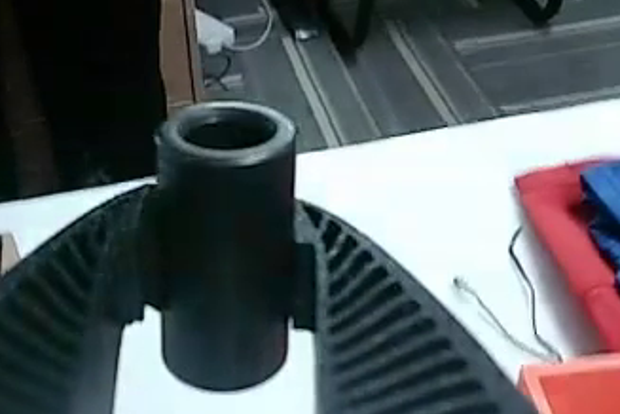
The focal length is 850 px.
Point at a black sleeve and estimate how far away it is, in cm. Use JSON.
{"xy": [226, 187], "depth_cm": 12.7}
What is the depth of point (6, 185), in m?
1.116
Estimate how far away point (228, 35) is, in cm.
175.9
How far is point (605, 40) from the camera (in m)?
1.664
